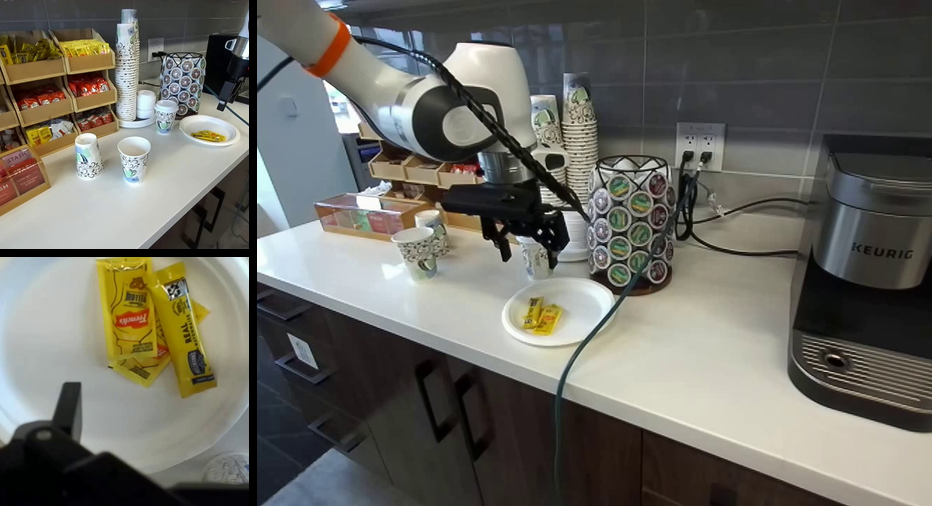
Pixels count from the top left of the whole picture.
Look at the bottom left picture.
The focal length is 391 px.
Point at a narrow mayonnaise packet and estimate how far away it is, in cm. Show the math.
Pixel: (186, 342)
Edge pixels: (164, 335), (197, 325)
Apparent size = sqrt((197 - 164)^2 + (335 - 325)^2) = 34 px
Physical size ≈ 2.5 cm
Distance = focal length * physical size / apparent size = 391 * 2.5 / 34 = 28.8 cm
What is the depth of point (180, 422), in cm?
32.5
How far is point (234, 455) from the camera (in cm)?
34.4
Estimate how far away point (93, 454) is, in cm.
9.9
